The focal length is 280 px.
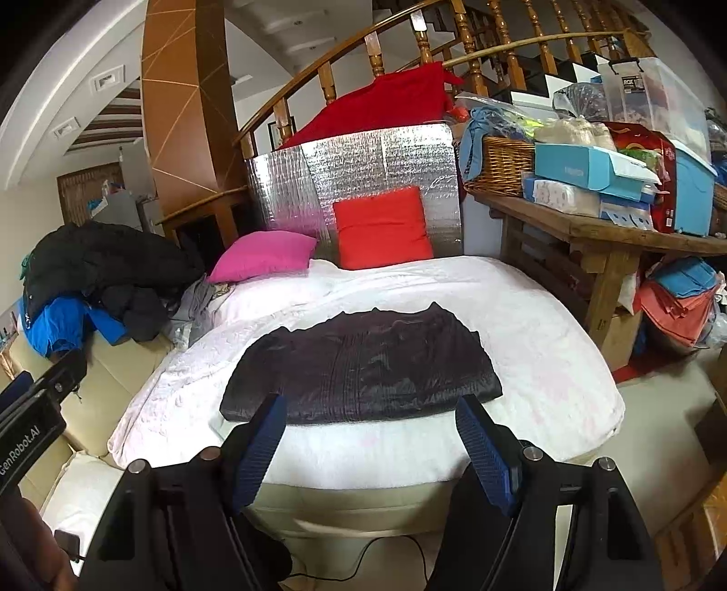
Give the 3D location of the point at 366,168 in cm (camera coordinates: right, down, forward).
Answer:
(-0.6, -68.6, 114.0)

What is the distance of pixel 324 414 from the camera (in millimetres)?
438

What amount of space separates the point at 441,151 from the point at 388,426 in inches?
44.99

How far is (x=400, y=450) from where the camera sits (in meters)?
0.411

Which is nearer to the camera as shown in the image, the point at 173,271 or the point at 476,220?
the point at 173,271

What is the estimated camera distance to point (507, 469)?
0.065 metres

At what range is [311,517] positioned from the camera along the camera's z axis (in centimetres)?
42.5

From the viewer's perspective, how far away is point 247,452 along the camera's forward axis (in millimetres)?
74

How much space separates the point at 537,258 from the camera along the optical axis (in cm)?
110.5

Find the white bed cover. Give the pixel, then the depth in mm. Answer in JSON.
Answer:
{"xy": [545, 355], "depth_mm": 501}

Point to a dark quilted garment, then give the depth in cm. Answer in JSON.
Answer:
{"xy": [364, 368], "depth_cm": 47.9}

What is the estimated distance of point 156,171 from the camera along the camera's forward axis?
0.923m

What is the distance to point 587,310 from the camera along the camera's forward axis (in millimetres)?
699

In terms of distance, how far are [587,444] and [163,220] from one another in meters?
1.692

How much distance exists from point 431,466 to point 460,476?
0.049m

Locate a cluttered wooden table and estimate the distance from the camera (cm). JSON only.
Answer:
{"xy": [591, 227], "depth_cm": 47.0}

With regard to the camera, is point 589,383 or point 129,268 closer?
point 589,383

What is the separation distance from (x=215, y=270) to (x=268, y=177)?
557 mm

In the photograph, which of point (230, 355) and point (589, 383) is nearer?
point (589, 383)

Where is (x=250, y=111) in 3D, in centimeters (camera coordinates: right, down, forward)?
(-188.6, -334.6, 328.4)
